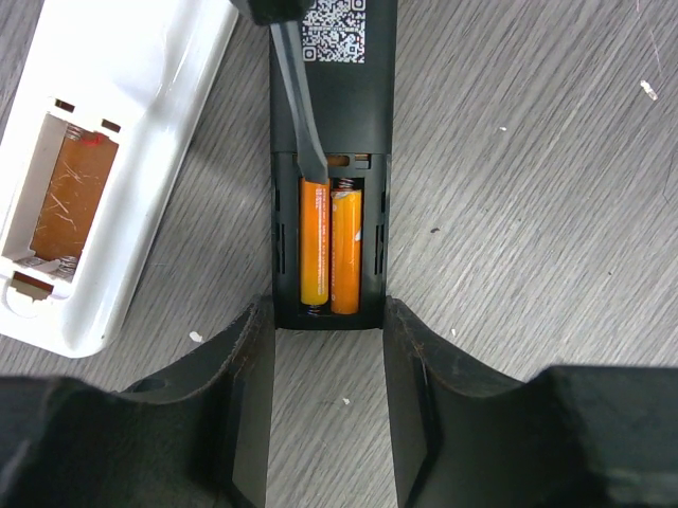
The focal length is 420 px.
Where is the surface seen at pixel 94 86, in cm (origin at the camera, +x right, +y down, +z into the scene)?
(-7.0, -4.9, 11.8)

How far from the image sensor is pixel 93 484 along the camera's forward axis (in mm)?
29

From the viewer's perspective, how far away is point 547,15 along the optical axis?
14.0 cm

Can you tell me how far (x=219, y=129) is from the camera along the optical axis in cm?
14.0

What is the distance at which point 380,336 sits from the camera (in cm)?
10.3

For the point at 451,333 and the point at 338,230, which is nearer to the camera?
the point at 338,230

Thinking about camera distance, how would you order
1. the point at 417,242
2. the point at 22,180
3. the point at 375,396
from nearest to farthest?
the point at 375,396
the point at 22,180
the point at 417,242

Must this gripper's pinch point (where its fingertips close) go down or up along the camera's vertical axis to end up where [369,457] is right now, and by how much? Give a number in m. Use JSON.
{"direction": "down", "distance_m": 0.062}

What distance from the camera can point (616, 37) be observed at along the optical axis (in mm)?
143

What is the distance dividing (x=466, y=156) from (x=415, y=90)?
29mm

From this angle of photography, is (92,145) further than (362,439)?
No

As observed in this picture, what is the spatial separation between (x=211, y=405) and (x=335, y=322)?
0.332ft

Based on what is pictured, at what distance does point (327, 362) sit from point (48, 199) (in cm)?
10.9

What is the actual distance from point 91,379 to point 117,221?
0.223 ft

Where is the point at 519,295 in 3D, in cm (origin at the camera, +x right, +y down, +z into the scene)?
(6.8, 1.5, 15.8)

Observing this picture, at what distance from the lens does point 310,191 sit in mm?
133

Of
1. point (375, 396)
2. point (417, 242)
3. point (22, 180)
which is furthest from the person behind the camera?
point (417, 242)

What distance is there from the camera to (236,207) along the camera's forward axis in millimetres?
145

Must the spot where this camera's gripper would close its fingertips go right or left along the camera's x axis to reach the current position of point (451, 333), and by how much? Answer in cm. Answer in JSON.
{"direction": "right", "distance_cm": 4.6}

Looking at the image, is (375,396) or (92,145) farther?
(92,145)

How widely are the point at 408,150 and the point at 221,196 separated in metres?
0.067

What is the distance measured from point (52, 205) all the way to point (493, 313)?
15.8cm

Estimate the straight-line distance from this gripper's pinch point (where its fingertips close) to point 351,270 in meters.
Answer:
0.019

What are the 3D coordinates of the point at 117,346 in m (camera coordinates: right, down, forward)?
(-0.082, 0.033, 0.152)

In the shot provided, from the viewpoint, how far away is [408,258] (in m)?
0.152

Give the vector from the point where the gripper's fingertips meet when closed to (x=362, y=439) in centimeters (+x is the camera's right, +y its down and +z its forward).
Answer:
(1.2, 5.5, 1.5)

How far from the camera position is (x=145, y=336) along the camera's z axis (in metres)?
0.152
